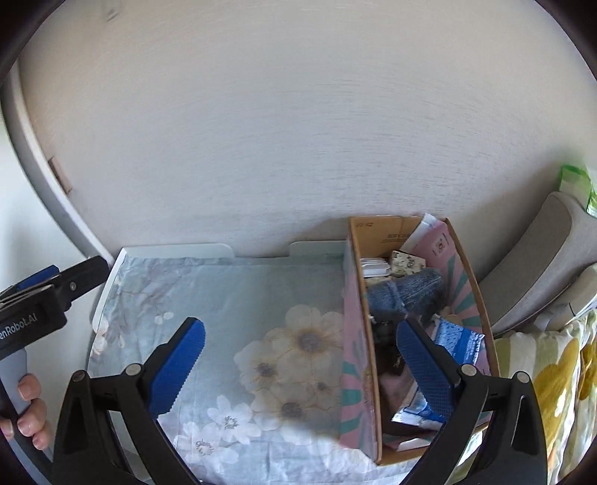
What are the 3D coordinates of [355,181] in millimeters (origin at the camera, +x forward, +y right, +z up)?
(260, 70, 84)

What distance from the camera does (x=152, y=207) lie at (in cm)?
30.1

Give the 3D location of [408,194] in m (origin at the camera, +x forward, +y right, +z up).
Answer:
(0.267, 0.145, 0.076)

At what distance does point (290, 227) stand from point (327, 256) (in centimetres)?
8.0

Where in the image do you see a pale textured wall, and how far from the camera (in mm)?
(299, 131), 212 mm

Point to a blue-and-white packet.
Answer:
[459, 343]

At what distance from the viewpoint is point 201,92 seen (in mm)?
178

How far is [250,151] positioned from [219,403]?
31.3cm

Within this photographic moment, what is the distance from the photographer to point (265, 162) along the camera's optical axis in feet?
0.803

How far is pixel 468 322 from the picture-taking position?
0.214 m

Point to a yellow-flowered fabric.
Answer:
(560, 373)

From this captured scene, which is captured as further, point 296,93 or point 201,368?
point 201,368

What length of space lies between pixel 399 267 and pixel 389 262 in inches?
0.87

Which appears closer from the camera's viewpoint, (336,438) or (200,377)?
(336,438)

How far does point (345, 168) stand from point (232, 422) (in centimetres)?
34.3

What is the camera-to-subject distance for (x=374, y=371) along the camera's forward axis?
0.171 m

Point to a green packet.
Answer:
(575, 183)

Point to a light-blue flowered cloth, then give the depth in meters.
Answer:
(239,299), 0.334 meters

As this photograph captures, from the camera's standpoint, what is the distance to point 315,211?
300 mm

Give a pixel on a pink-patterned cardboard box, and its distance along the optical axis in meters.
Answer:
(355, 336), 0.238 meters

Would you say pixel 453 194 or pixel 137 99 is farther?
pixel 453 194

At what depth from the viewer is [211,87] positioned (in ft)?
0.572

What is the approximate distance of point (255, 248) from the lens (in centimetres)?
36.6
